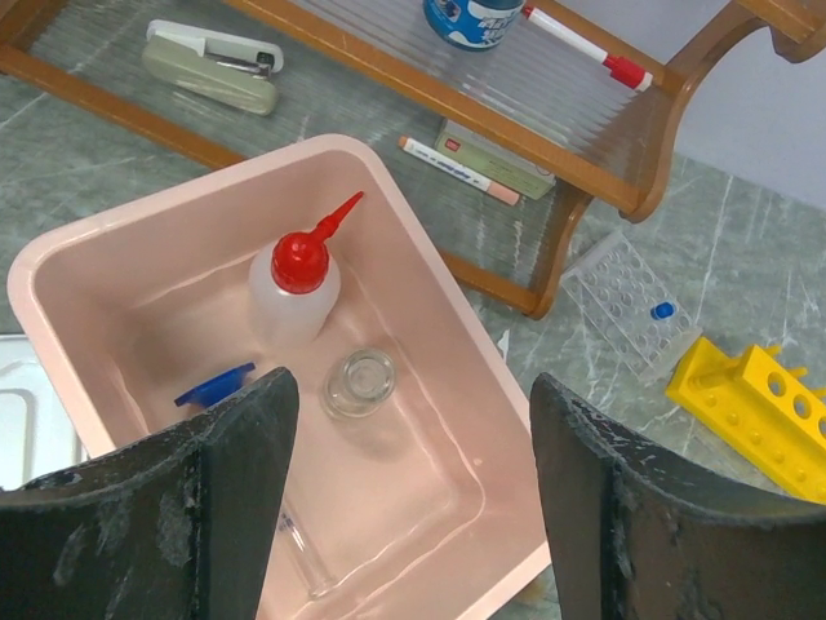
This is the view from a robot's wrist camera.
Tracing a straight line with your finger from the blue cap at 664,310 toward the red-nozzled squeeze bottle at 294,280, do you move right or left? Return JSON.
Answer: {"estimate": "left"}
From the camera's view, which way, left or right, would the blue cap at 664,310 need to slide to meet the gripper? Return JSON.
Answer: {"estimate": "left"}
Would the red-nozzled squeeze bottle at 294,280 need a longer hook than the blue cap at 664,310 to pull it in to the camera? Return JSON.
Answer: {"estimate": "no"}
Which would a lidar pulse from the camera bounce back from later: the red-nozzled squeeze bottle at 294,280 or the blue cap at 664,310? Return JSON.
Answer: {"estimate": "the blue cap"}
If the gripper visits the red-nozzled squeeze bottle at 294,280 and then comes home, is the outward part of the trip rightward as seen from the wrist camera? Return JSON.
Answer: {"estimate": "no"}
